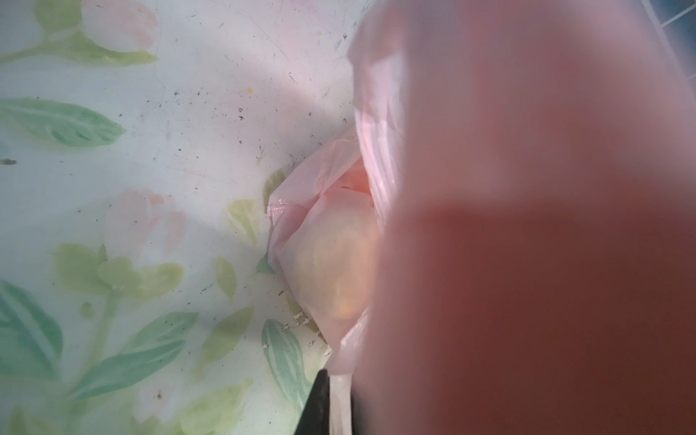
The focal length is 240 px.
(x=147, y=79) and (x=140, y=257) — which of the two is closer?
(x=140, y=257)

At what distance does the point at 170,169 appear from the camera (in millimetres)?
158

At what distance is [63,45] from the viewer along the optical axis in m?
0.146

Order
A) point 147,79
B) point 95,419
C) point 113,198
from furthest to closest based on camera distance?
point 147,79 > point 113,198 > point 95,419

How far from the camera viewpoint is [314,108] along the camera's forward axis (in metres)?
0.228

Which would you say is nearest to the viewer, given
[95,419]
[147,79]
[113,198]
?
[95,419]

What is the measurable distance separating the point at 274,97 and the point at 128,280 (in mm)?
165

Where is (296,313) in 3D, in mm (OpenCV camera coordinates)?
(-31, 51, 175)

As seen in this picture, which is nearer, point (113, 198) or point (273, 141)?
point (113, 198)

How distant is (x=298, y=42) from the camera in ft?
0.779

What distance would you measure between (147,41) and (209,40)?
1.65 inches

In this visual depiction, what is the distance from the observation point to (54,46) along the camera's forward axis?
143mm

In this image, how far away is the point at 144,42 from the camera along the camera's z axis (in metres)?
0.169

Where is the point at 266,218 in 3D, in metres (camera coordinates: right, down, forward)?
(-0.054, -0.013, 0.180)

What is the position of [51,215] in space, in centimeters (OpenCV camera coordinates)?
(-14.9, -1.1, 12.6)

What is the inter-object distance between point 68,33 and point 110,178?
0.295ft

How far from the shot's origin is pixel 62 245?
0.412 feet

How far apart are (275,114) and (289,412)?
210 mm

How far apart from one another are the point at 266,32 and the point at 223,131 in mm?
111

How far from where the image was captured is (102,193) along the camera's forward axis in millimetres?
138

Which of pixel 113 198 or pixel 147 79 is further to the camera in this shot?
pixel 147 79

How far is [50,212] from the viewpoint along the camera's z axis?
0.126 metres

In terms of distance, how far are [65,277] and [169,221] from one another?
52 mm
